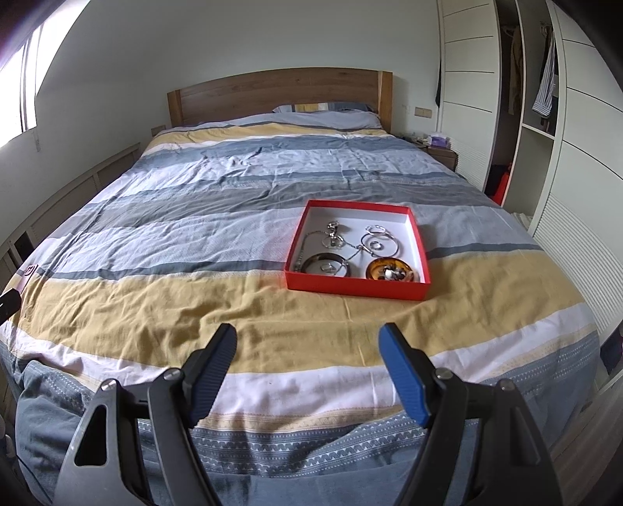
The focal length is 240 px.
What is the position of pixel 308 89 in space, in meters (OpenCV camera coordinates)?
(0.002, -1.335, 1.498)

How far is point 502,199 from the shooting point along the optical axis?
1166mm

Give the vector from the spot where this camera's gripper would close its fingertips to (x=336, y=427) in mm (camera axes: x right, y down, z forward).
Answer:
(26, 124, 62)

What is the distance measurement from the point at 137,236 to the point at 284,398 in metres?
0.509

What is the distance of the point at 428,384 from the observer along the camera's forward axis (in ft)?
0.216

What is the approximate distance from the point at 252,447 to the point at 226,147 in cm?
130.1

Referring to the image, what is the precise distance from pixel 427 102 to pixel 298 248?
2.105 meters

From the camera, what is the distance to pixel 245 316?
12.04 inches

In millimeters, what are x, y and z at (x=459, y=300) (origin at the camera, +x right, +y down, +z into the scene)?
(223, 56, 300)

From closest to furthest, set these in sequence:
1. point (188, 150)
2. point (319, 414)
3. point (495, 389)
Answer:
1. point (495, 389)
2. point (319, 414)
3. point (188, 150)

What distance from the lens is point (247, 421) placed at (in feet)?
0.639

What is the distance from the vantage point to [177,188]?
688mm

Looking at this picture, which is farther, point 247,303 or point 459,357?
point 247,303

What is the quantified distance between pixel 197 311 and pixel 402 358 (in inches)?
11.61

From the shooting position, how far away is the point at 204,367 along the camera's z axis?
74 millimetres

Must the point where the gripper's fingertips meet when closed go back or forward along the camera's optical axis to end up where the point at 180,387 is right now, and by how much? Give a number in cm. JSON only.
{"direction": "back", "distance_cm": 6.5}

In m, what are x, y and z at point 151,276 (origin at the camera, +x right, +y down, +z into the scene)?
(-0.283, 0.025, 0.365)

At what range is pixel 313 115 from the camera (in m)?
1.442

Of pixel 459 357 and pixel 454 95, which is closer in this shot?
pixel 459 357

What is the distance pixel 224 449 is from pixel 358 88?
82.21 inches

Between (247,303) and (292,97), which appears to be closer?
(247,303)

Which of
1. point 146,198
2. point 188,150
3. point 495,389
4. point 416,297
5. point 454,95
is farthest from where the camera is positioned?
point 454,95

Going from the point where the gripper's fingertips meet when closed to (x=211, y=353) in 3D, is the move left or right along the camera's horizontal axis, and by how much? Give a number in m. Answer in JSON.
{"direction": "left", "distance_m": 0.039}

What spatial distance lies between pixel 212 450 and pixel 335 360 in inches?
6.64

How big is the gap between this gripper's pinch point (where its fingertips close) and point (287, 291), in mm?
210

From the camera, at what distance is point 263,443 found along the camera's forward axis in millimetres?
179

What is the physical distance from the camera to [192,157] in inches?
40.70
